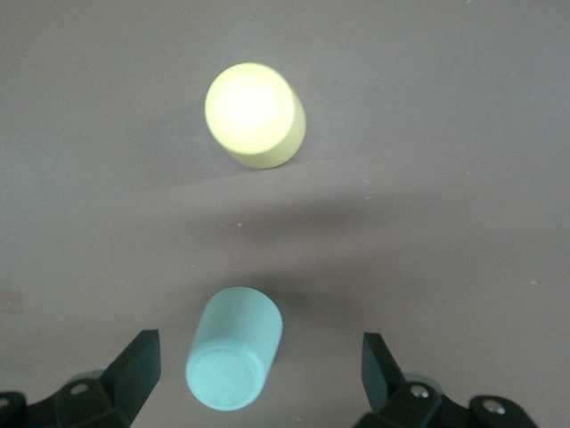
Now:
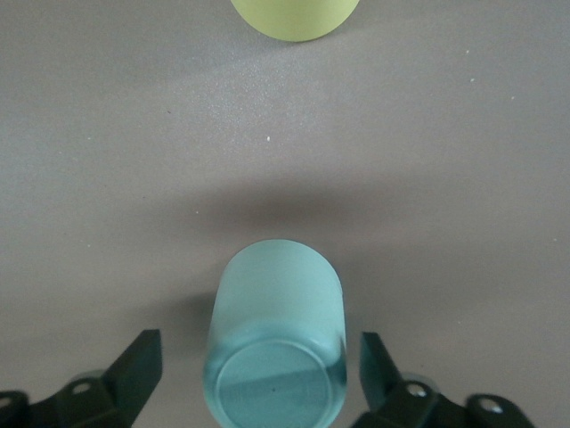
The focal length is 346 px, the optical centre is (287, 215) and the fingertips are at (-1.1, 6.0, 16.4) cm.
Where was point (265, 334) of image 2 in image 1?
[221, 348]
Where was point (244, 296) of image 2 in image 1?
[213, 325]
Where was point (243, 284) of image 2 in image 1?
[215, 317]
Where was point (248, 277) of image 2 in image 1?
[219, 313]
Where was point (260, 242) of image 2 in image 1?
[233, 288]
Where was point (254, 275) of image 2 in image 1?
[223, 312]
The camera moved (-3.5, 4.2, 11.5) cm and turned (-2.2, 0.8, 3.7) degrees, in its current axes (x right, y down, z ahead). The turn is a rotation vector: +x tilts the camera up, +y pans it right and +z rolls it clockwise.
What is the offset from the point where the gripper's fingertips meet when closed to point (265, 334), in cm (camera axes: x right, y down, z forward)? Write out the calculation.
In image 1: (221, 348)
Lens distortion: small
Corrected for the turn = (221, 348) rotated by (2.2, -0.8, -3.7) degrees = (225, 337)
Shift in x = 225 - 265 = -40 px
Pixels from centre = 225 - 287 = -62 px
Depth = (focal length * move right - pixels from centre * move ahead) / shift = (346 * (-3.5) - (-62) * 11.5) / (-40) = (-1211 - (-713)) / (-40) = -498 / (-40) = 12.4 cm
Right of the camera = (x - centre x) * depth / focal length = (265 - 287) * 12.4 / 346 = -0.8 cm
Down from the camera = (y - centre y) * depth / focal length = (334 - 215) * 12.4 / 346 = 4.3 cm
Offset = (right, down, depth) - fingertips = (-0.8, 4.3, 12.4) - (-1.1, 6.0, 16.4) = (0.3, -1.7, -4.0) cm
If I closed now, would that point be between the fingertips? no
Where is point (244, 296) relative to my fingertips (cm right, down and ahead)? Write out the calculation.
In image 1: (213, 325)
Lens distortion: small
Corrected for the turn = (213, 325) rotated by (2.2, -0.8, -3.7) degrees = (216, 315)
Shift in x = 216 - 244 = -28 px
Pixels from centre = 216 - 287 = -71 px
Depth = (focal length * move right - pixels from centre * move ahead) / shift = (346 * (-3.5) - (-71) * 11.5) / (-28) = (-1211 - (-816.5)) / (-28) = -394.5 / (-28) = 14.1 cm
Right of the camera = (x - centre x) * depth / focal length = (244 - 287) * 14.1 / 346 = -1.8 cm
Down from the camera = (y - centre y) * depth / focal length = (296 - 215) * 14.1 / 346 = 3.3 cm
Offset = (right, down, depth) - fingertips = (-1.8, 3.3, 14.1) - (-1.1, 6.0, 16.4) = (-0.7, -2.7, -2.3) cm
If I closed now, would that point be between the fingertips? no
